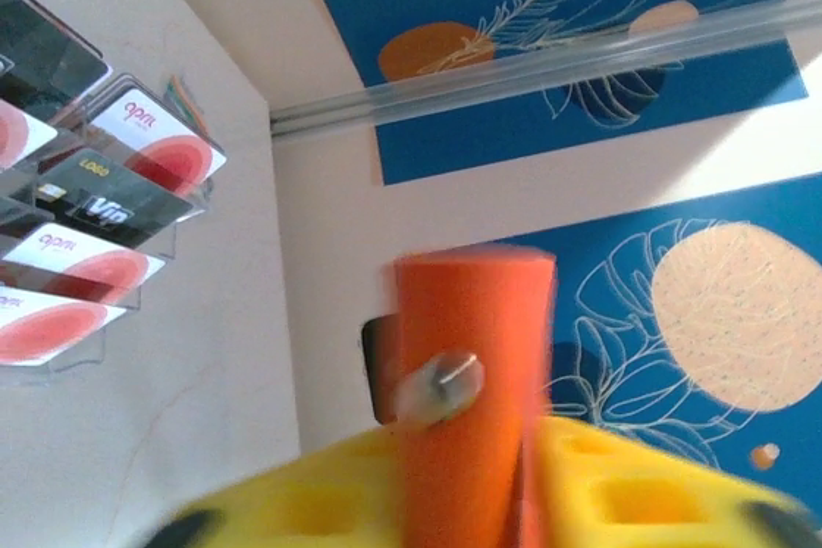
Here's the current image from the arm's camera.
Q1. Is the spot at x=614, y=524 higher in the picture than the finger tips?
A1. No.

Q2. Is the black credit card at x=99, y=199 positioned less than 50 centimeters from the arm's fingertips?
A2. Yes.

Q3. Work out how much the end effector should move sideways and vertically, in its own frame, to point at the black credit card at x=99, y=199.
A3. Left 17.4 centimeters / down 2.9 centimeters.

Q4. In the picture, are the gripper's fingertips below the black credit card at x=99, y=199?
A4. Yes.

